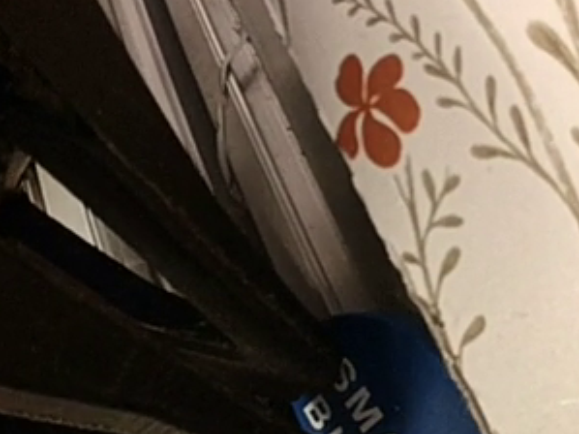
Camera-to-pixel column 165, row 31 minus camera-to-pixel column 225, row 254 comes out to 7 centimeters.
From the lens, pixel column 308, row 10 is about 9 centimeters away.
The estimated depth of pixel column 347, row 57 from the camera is 9 centimeters.
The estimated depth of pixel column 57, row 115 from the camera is 8 centimeters.
